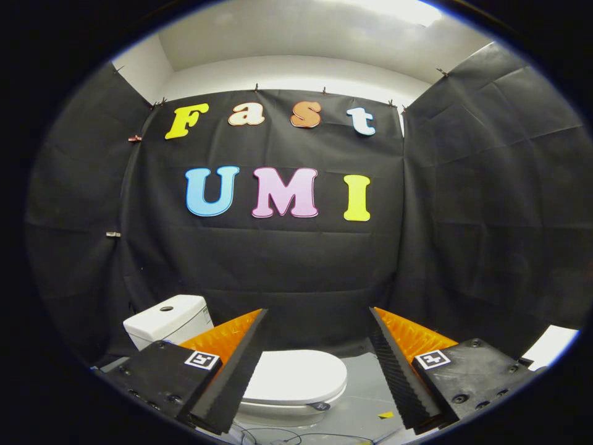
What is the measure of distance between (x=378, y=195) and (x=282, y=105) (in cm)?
105.4

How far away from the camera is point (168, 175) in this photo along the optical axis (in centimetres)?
101.5

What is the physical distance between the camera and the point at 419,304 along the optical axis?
3.100 ft

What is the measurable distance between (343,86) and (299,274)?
1.910m

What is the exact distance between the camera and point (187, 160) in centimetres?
106.3

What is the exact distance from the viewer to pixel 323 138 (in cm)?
127.4

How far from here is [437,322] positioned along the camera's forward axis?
756 millimetres

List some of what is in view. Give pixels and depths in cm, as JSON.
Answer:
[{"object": "lid", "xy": [295, 376], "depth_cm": 48.4}, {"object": "tank", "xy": [167, 321], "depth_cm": 38.8}]

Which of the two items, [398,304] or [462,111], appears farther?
[398,304]

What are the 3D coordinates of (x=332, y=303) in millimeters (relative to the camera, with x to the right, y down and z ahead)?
(196, 539, 1074)

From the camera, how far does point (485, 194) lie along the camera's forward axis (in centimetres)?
62.6

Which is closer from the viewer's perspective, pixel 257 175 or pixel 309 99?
pixel 257 175

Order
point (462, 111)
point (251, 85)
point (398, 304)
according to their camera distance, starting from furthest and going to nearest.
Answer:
point (251, 85) > point (398, 304) > point (462, 111)

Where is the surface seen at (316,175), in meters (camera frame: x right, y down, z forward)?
(0.115, -0.320, 1.178)

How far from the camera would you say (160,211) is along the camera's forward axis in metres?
0.951

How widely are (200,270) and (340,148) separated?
1215 mm

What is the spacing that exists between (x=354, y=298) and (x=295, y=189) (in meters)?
0.819

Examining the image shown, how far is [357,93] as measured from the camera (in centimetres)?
147.8
